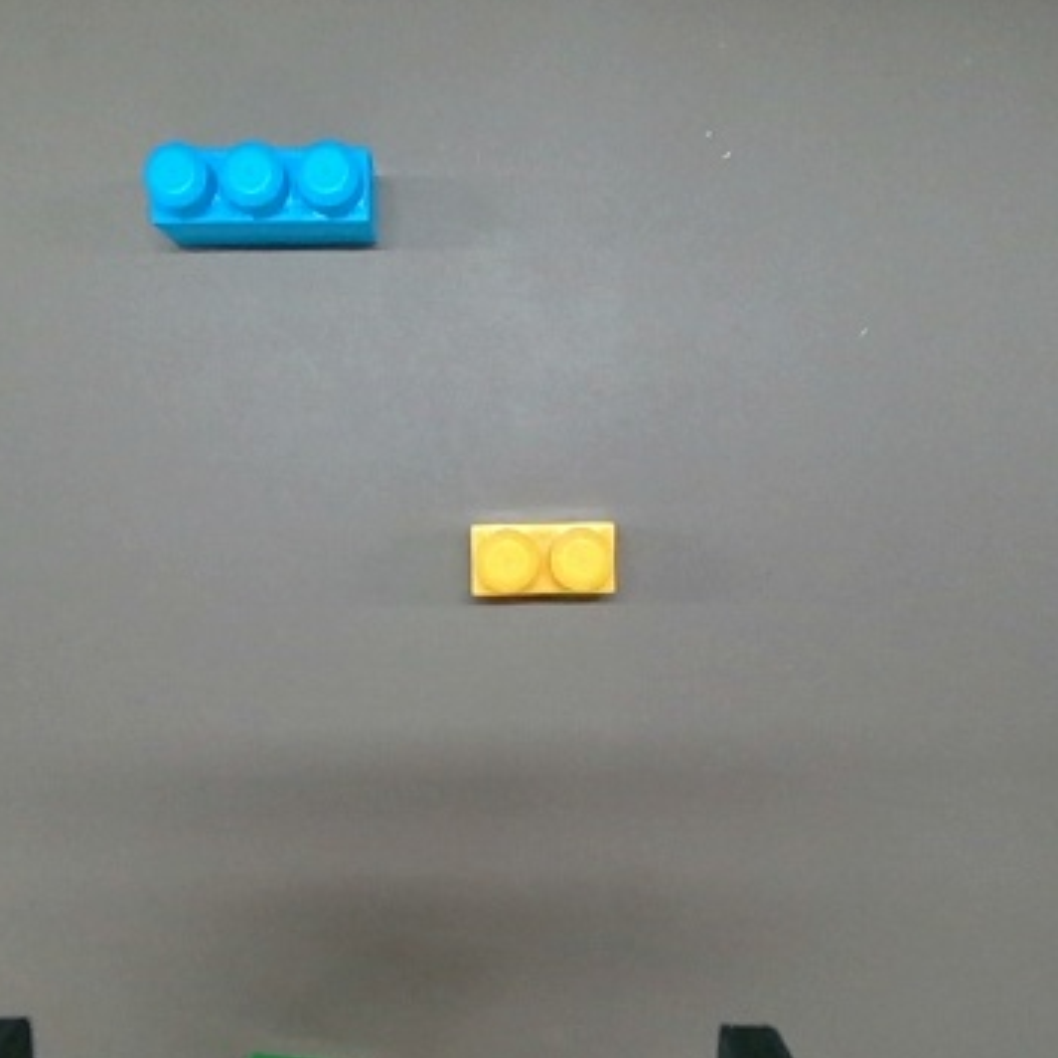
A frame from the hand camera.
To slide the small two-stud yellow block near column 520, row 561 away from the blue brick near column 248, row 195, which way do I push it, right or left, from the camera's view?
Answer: Right.
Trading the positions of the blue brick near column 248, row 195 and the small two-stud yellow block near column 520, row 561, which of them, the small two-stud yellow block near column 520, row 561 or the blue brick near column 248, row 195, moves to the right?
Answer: The blue brick.
